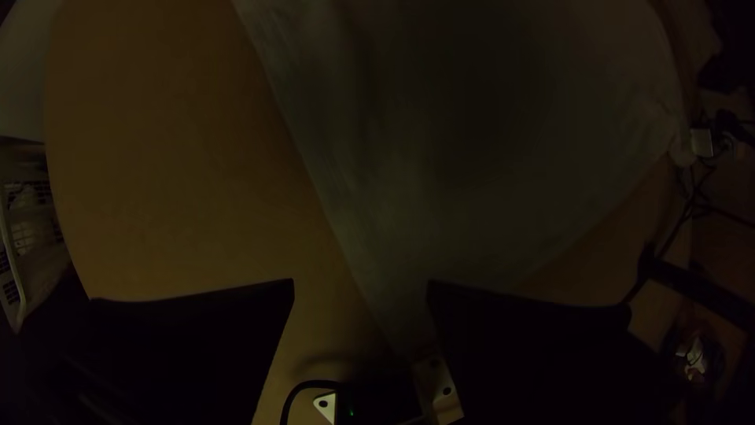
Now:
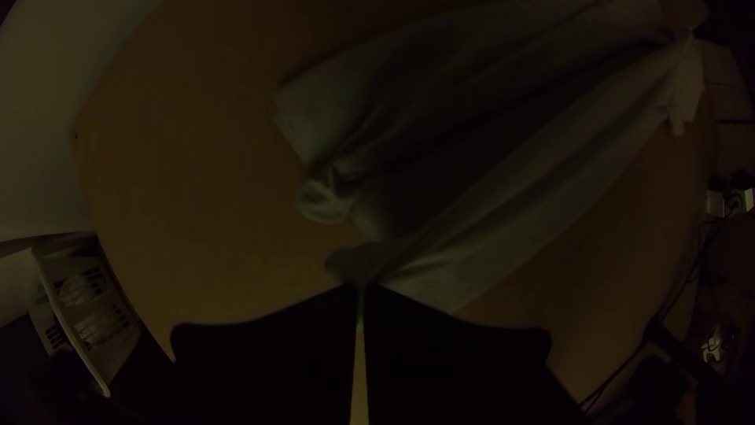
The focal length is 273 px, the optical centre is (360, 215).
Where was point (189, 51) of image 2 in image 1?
out of view
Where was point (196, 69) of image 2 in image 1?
out of view
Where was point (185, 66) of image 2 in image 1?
out of view
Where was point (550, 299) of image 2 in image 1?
[474, 99]
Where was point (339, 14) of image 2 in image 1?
out of view
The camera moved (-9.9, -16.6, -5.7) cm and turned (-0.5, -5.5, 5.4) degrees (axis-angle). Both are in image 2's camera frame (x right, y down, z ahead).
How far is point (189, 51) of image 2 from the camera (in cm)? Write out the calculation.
Match in image 1: out of view, so can't triangulate
Depth by eye ~ 18.5 cm
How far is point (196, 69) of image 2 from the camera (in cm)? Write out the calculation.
Match in image 1: out of view, so can't triangulate
Depth by eye ~ 18.8 cm
